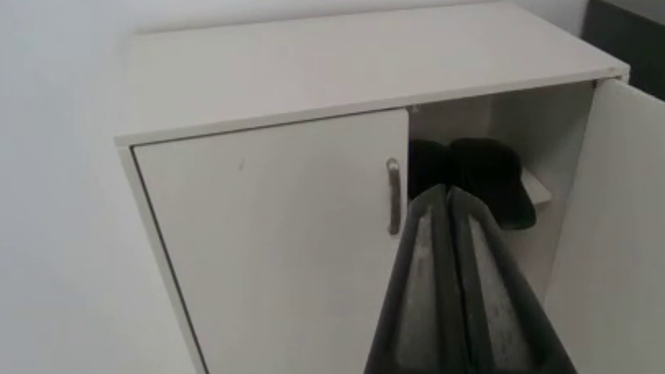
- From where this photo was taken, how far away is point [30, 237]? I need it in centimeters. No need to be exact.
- 78 cm
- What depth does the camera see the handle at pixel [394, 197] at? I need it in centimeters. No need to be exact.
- 51 cm
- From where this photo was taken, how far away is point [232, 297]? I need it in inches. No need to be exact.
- 21 in
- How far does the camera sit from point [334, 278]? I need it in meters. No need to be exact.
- 0.56 m
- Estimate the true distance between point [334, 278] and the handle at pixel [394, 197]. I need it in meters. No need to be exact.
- 0.11 m
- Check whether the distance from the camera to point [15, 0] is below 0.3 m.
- Nope
